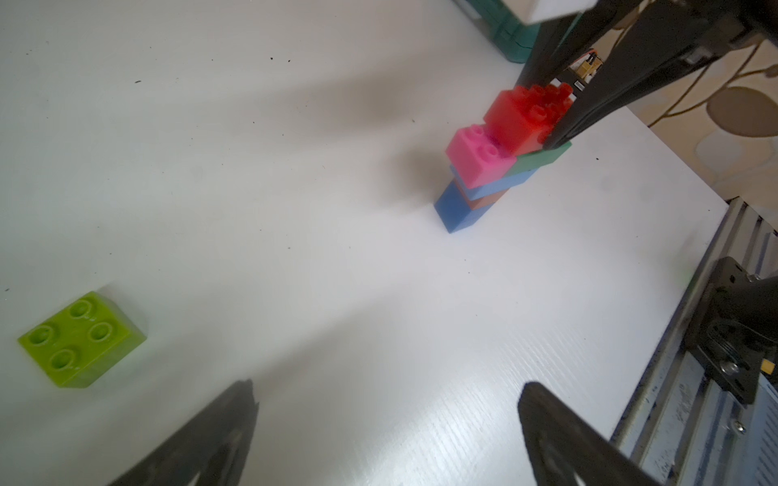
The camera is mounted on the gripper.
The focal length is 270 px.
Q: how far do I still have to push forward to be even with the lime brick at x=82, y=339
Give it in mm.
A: 38 millimeters
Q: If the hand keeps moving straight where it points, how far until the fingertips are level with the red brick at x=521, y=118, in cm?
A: 11.2 centimeters
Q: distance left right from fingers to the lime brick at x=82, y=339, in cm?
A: 15.3 centimeters left
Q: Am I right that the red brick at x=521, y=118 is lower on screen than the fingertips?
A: no
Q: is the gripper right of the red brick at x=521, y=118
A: no
